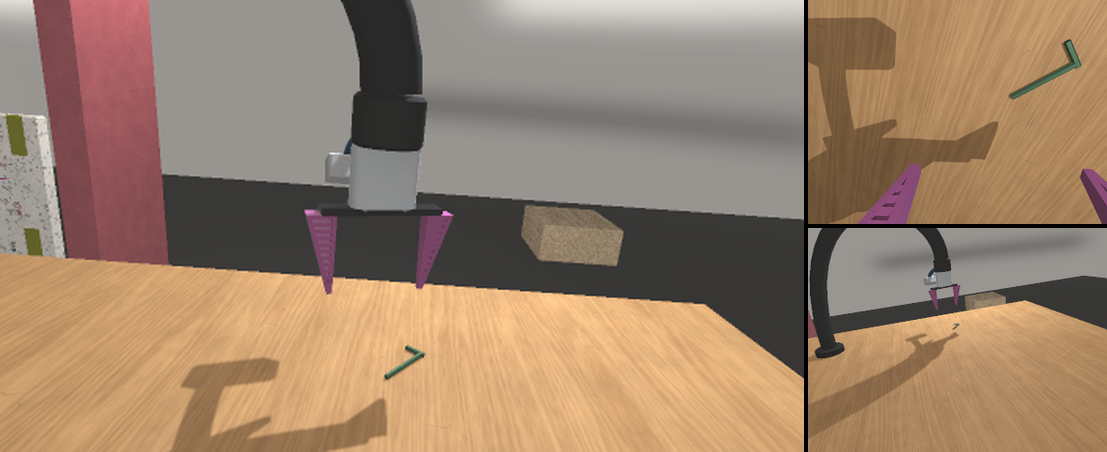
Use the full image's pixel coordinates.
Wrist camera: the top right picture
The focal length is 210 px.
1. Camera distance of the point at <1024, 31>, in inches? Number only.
6.1
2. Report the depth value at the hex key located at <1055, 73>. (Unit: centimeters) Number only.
16.2
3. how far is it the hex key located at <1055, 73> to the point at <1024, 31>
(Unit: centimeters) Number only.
4.1
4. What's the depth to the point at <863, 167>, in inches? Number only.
9.6
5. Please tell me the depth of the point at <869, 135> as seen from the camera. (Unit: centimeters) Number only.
22.0
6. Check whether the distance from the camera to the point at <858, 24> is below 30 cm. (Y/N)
Y
